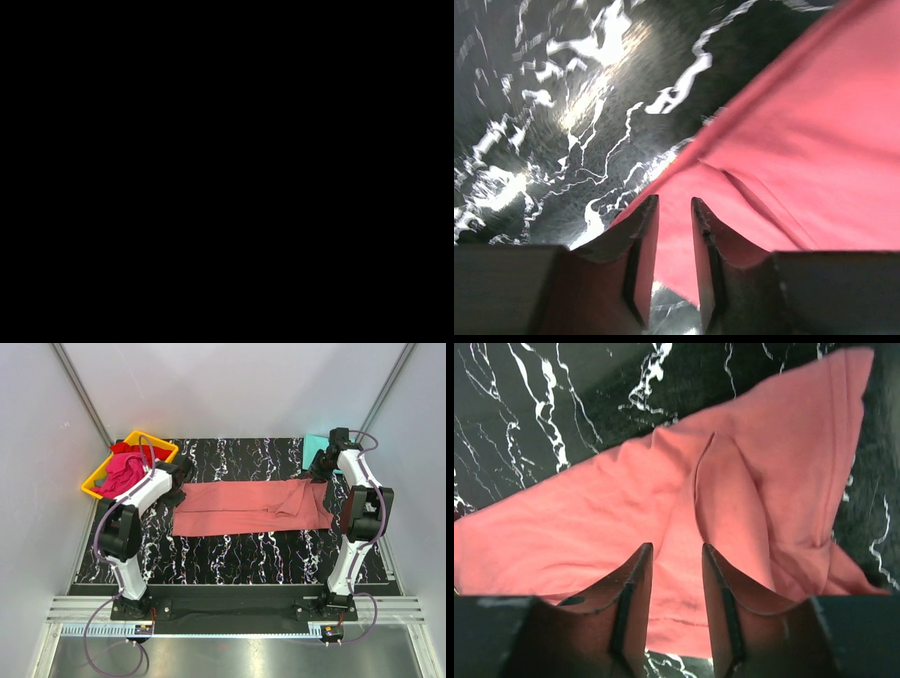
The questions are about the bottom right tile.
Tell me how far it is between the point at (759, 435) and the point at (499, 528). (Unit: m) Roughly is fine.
around 0.34 metres
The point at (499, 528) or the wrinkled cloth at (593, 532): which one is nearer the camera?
the wrinkled cloth at (593, 532)
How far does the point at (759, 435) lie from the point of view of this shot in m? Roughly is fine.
around 0.17 metres
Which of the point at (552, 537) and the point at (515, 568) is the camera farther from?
the point at (515, 568)
